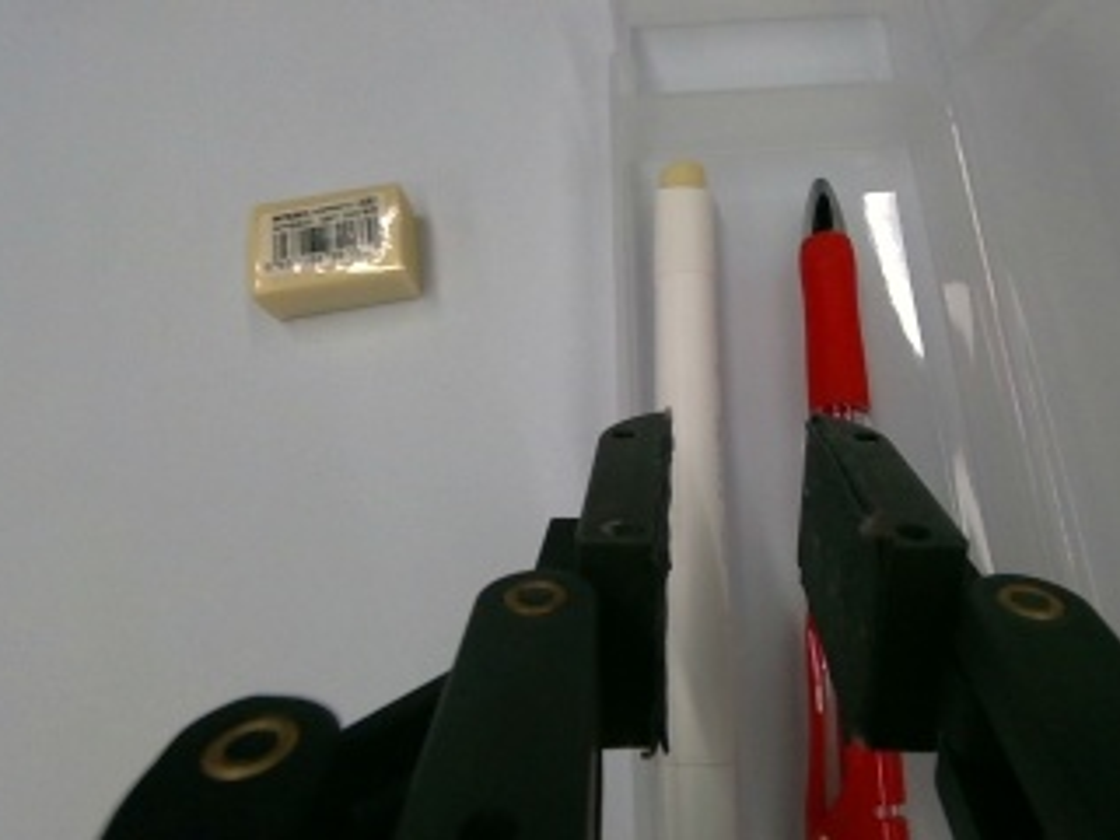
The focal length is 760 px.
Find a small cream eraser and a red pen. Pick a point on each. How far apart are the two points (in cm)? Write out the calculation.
Small cream eraser: at (334, 250), depth: about 15.8 cm
Red pen: at (859, 799), depth: about 12.1 cm
Gap across the image: about 13.9 cm
Depth gap = 15.8 - 12.1 = 3.7 cm
Straight-line distance = sqrt(gap across the image^2 + depth gap^2) = sqrt(13.9^2 + 3.7^2) = 14.4 cm
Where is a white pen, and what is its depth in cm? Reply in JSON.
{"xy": [701, 782], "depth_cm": 12.7}
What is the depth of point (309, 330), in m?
0.166
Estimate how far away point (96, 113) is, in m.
0.189
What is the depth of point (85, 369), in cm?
16.5
